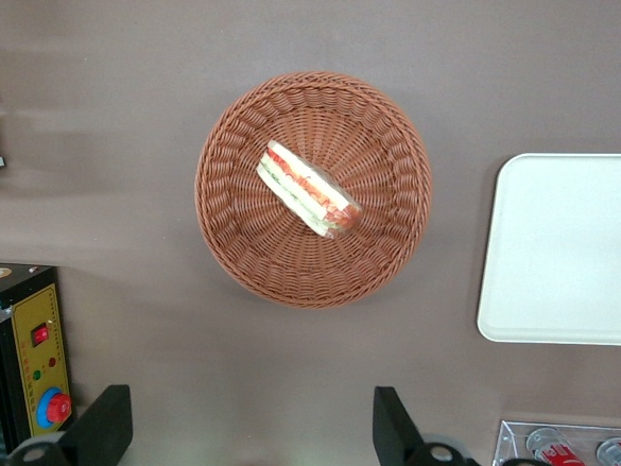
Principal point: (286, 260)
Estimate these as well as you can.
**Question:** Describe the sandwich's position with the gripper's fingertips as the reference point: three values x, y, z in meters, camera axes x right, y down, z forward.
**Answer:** [0.037, -0.133, 0.306]

